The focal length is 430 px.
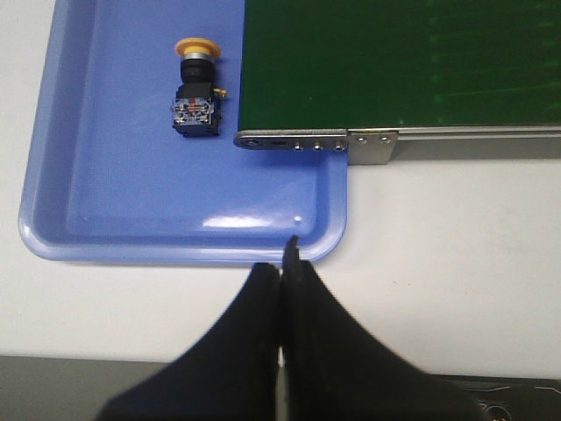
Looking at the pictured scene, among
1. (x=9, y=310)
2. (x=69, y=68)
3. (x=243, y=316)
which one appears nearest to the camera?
(x=243, y=316)

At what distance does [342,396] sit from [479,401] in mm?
287

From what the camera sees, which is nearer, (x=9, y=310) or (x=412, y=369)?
(x=412, y=369)

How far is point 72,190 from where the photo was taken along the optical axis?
1.230 ft

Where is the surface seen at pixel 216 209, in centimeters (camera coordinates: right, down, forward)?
(-5.3, 1.5, 35.6)

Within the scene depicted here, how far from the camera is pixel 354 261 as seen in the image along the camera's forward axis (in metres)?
0.33

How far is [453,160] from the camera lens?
1.123ft

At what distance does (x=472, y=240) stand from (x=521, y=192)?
54mm

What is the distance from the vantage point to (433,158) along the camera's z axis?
34.1cm

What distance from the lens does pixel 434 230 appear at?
13.01 inches

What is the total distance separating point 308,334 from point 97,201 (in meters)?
0.33

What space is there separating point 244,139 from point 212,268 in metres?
0.11

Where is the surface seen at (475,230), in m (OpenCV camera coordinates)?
(0.147, 0.030, 0.327)

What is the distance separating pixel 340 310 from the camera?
88 millimetres

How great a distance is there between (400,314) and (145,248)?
19.8cm

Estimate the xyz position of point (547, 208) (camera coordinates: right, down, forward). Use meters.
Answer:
(0.199, 0.013, 0.325)

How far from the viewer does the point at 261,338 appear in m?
0.08

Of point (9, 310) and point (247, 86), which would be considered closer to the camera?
point (247, 86)

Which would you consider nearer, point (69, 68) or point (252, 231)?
point (252, 231)

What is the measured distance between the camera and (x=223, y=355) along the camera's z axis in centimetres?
7.3

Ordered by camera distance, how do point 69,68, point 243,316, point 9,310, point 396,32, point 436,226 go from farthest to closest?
point 69,68
point 9,310
point 436,226
point 396,32
point 243,316

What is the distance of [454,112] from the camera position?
0.28 metres

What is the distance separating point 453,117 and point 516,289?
0.444 feet
